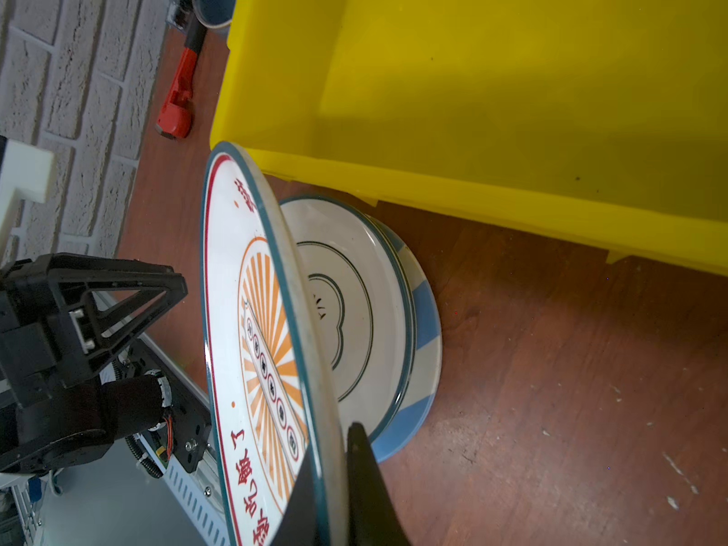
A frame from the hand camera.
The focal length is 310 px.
Operator: How far apart, point to point, are the orange sunburst plate seen at 250,307 and the spot at pixel 410,509, in inches?
Robot: Approx. 7.5 inches.
Operator: Is the spot at pixel 550,118 nearer the camera than the orange sunburst plate seen at 250,307 is?
Robot: No.
Operator: For this photo, is the spot at pixel 487,395 or the spot at pixel 246,523 closer to the camera?
Robot: The spot at pixel 246,523.
Operator: At what distance from the camera does the spot at pixel 212,264 appear, in inches?
Robot: Approx. 7.9 inches.
Operator: Guess how far the spot at pixel 461,157 is from the lens. Give it in inches.
Robot: Approx. 8.9 inches.
Operator: Which one is less deep in the scene, the spot at pixel 641,369 or the spot at pixel 410,509?
Robot: The spot at pixel 641,369.
